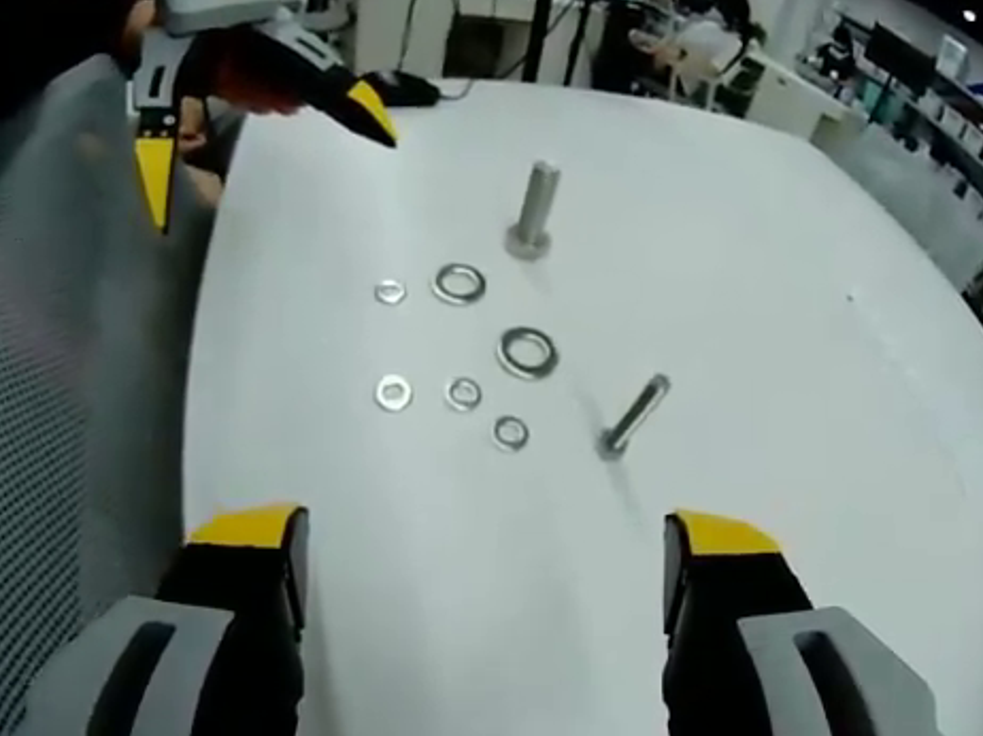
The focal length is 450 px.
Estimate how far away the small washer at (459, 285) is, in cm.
28.3
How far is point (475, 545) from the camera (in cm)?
17.9
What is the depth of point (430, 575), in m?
0.17
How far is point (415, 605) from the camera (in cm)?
15.8
